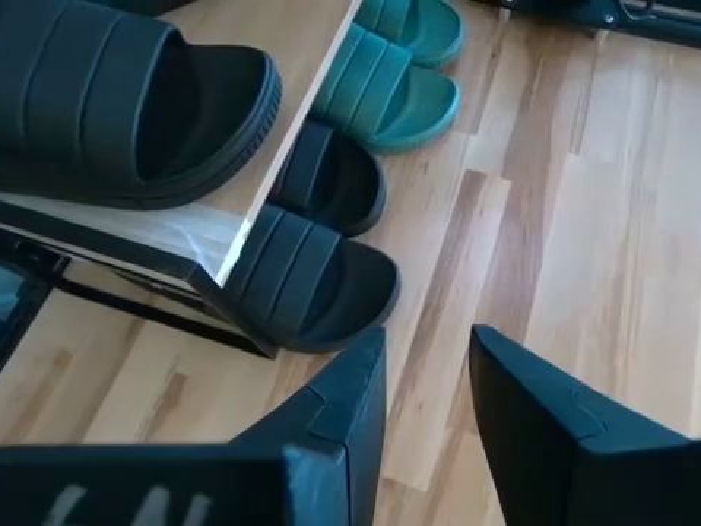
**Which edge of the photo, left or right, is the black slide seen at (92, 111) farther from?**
right

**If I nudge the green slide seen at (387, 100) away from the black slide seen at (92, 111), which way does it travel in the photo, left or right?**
right

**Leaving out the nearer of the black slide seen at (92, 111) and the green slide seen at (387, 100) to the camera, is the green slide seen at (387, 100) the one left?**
yes

